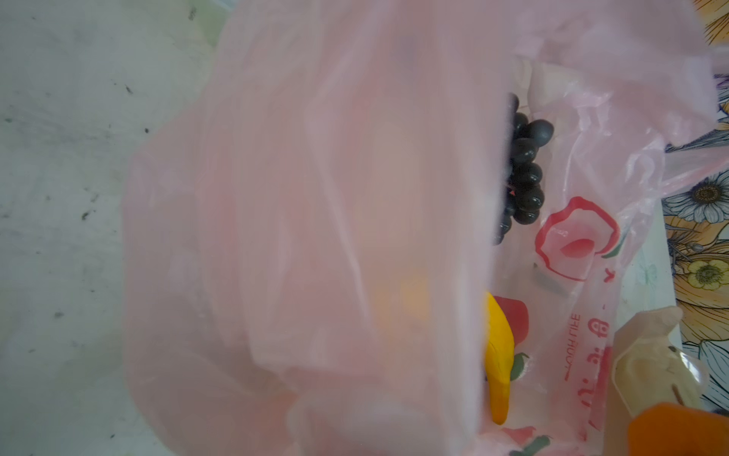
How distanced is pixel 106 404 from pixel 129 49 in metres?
0.143

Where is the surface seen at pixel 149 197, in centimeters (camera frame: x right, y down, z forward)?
(-9.2, -0.9, 11.5)

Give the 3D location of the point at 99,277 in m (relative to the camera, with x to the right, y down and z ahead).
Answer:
(-0.104, 0.022, 0.104)

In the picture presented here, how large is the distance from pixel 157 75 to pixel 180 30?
0.091ft

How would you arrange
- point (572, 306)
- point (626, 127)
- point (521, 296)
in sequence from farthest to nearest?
point (521, 296)
point (572, 306)
point (626, 127)

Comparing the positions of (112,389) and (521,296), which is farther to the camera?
(521,296)

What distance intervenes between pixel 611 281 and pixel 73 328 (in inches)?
12.08

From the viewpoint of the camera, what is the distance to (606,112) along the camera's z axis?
166mm

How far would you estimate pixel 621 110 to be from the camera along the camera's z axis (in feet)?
0.531

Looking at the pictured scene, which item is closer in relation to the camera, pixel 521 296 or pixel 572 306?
pixel 572 306

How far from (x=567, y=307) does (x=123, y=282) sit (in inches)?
10.60

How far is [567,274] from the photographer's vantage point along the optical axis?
0.641ft

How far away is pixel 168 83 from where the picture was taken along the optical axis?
12.6 centimetres

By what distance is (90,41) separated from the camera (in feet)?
0.372

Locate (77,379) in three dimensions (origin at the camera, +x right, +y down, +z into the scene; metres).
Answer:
(-0.105, 0.056, 0.096)

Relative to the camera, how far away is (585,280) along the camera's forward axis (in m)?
0.189

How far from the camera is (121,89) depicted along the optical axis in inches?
4.58

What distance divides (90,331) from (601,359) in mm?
286

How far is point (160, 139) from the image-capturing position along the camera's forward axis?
0.121 meters

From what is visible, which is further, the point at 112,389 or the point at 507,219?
the point at 507,219

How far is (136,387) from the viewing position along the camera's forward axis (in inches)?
4.10

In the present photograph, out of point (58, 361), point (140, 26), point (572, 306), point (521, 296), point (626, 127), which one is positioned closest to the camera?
point (58, 361)

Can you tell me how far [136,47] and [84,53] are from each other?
1.9 cm
